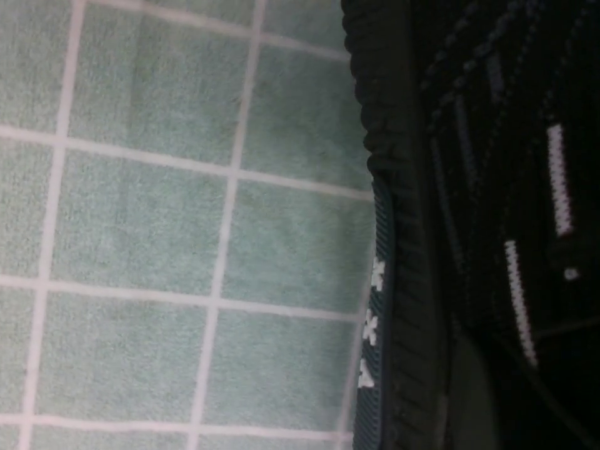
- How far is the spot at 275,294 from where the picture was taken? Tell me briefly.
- 7.0 in, roughly.
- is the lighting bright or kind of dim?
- kind of dim
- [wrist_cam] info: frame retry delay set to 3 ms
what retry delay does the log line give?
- 3 ms
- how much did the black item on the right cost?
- can't tell its price from the photo.
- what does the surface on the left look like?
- soft-looking green with a pale grid
